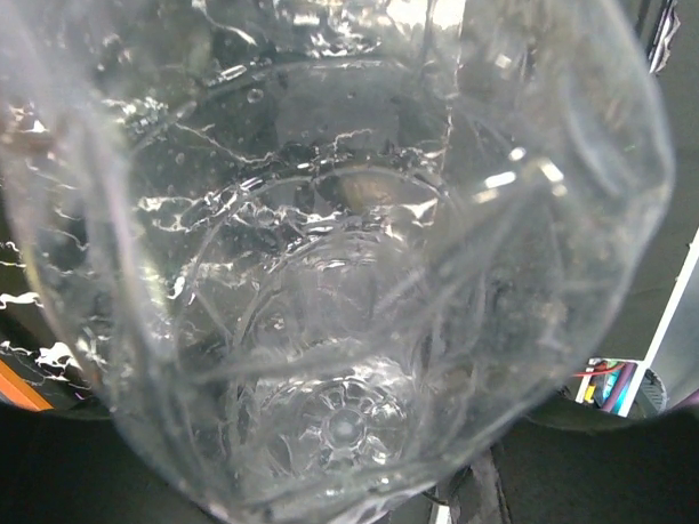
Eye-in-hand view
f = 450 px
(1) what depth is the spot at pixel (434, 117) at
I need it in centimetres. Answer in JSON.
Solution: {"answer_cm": 26.8}
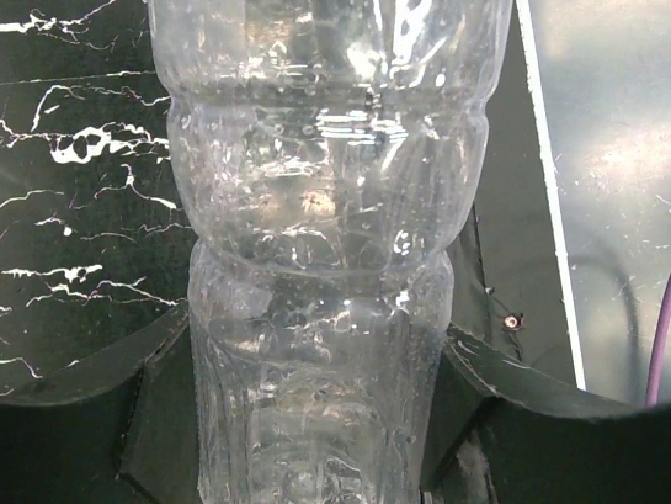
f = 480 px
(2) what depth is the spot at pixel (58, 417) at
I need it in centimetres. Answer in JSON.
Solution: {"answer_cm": 5.7}
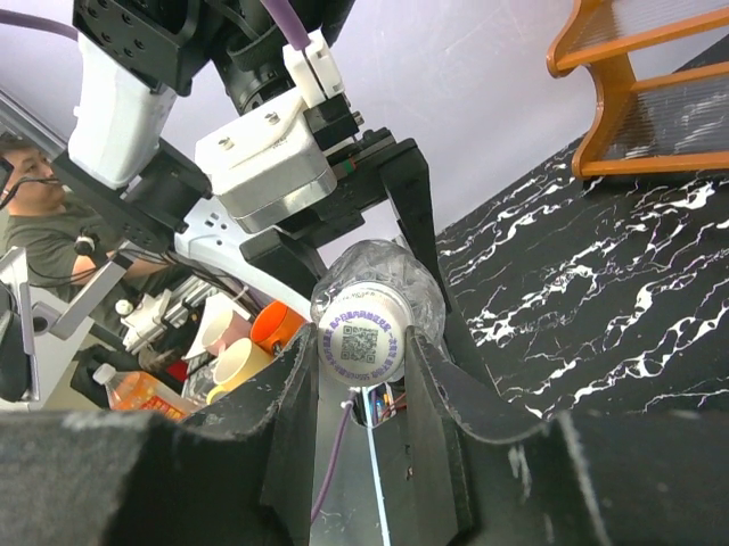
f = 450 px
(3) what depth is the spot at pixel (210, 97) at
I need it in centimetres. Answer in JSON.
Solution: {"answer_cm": 66.2}
